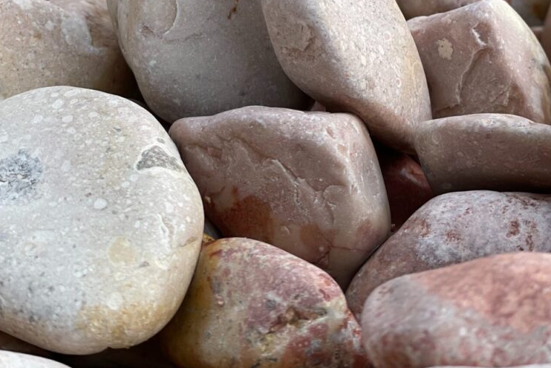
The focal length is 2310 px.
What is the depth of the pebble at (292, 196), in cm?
43.7
